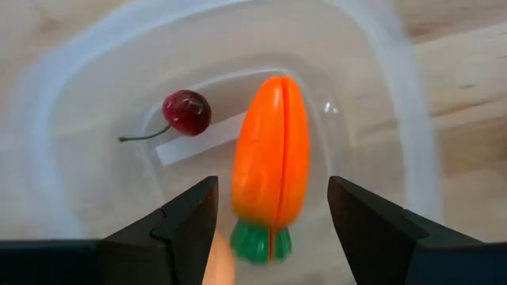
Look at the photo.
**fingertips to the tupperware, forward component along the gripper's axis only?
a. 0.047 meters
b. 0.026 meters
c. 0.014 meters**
a. 0.047 meters

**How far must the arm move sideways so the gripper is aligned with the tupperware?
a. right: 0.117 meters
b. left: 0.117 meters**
b. left: 0.117 meters

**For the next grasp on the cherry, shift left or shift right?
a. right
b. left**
b. left

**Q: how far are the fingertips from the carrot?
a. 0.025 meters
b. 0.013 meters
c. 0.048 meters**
b. 0.013 meters

